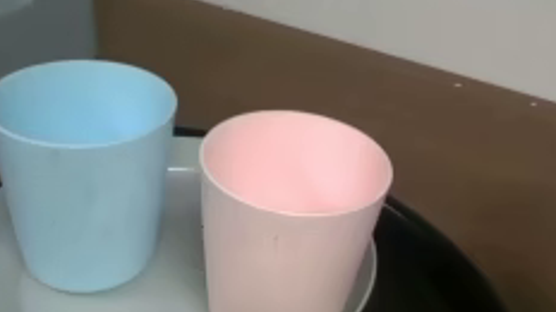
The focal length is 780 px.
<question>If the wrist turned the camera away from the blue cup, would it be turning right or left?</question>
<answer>Right</answer>
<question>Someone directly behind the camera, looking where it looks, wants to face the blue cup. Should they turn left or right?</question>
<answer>Left</answer>
